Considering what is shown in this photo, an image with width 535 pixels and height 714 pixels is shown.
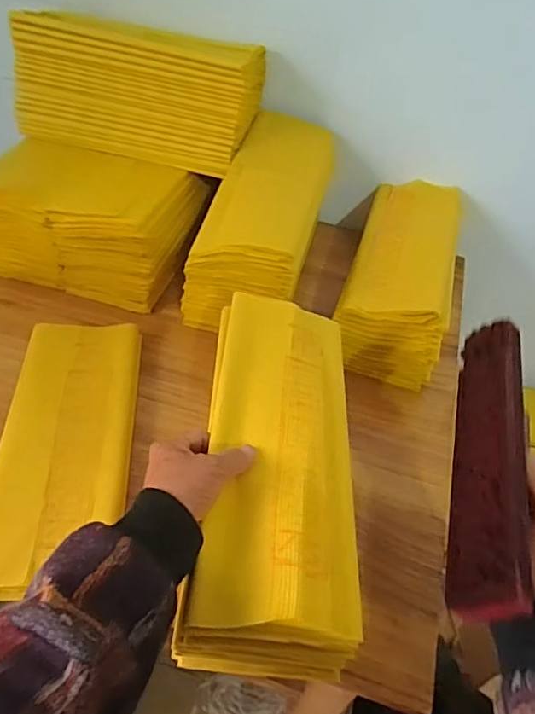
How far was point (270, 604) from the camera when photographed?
352 millimetres

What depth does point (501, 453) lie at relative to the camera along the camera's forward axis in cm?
37.1

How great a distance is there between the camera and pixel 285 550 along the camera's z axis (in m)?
0.377

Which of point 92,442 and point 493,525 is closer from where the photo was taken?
point 493,525

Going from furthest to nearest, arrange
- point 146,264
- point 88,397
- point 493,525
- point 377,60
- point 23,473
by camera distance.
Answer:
1. point 377,60
2. point 146,264
3. point 88,397
4. point 23,473
5. point 493,525

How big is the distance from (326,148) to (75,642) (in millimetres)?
694

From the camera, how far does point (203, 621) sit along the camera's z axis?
35.8 centimetres

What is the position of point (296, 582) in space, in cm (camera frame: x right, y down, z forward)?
(1.9, 15.1, 36.1)

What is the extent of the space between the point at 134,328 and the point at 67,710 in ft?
1.481

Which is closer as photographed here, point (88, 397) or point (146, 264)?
point (88, 397)

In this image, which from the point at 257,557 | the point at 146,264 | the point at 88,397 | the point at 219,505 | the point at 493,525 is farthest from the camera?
the point at 146,264

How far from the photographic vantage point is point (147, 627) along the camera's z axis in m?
0.318

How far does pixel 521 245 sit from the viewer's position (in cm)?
130.8

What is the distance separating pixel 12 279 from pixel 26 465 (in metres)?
0.329

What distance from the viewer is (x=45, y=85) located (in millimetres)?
767

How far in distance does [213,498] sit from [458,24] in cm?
125.5

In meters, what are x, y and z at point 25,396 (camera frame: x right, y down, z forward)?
(-0.259, 0.042, 0.573)

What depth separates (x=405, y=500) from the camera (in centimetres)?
55.2

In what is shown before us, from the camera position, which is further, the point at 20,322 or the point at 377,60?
the point at 377,60

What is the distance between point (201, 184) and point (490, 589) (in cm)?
63.8

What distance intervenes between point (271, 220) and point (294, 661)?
0.448m

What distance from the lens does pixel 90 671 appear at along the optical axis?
10.72 inches

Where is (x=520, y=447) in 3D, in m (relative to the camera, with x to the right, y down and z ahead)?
(0.174, 0.062, 0.379)
